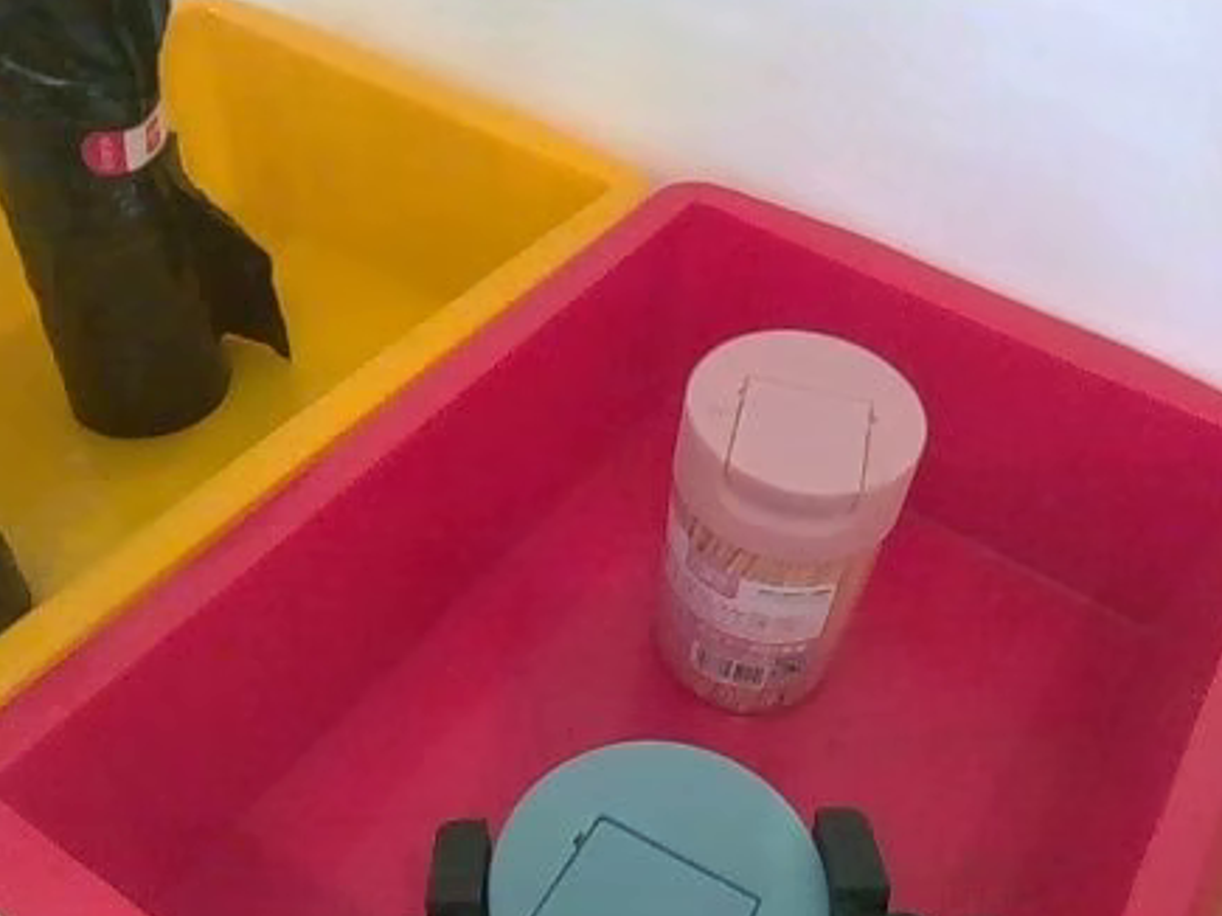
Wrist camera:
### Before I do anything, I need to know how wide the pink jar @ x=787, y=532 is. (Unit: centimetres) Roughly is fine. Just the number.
5

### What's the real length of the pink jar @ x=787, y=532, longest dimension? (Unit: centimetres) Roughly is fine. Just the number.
9

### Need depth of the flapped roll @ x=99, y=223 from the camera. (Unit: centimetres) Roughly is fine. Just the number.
26

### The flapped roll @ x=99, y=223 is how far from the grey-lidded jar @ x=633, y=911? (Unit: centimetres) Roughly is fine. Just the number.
22

